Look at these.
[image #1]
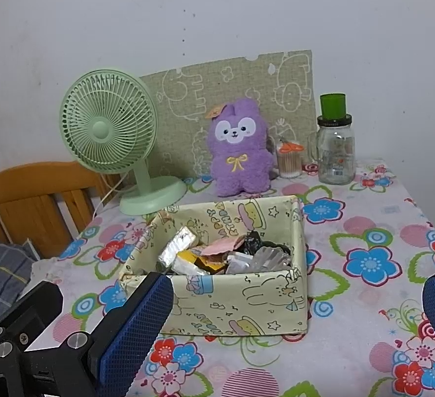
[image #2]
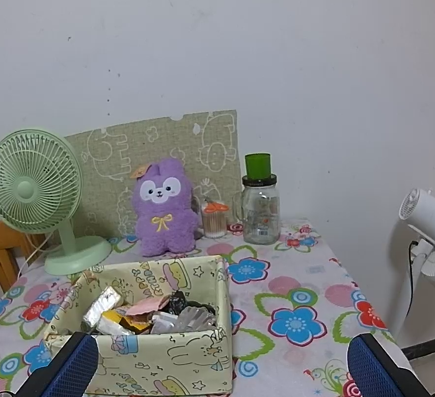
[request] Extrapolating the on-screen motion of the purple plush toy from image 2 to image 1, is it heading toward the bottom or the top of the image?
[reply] the top
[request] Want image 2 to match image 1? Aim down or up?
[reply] down
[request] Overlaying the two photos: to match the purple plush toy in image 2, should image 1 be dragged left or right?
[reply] left
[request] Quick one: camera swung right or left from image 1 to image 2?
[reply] right
